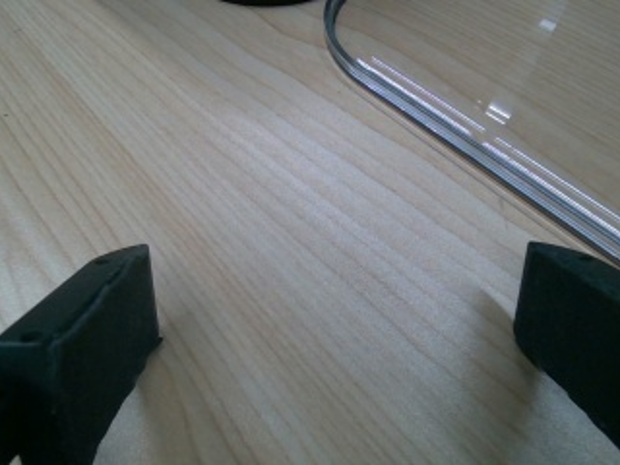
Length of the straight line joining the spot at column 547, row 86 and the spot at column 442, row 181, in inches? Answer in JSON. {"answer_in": 2.2}
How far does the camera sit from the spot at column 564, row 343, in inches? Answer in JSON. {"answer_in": 3.0}
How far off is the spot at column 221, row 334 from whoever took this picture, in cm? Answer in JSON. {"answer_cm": 9.7}
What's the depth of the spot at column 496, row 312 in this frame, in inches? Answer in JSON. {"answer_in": 4.0}
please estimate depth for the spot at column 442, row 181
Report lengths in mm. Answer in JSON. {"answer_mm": 119}
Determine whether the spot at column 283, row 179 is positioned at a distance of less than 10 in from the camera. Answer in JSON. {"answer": true}
